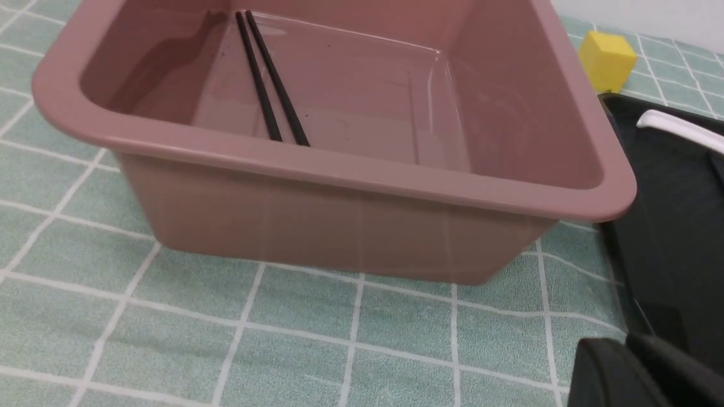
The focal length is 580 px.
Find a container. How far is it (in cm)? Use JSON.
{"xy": [368, 175], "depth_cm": 19.8}
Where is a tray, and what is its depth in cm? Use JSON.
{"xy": [676, 255], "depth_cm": 34.5}
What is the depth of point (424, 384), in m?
0.24
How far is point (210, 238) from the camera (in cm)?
25.0
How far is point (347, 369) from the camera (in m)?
0.24
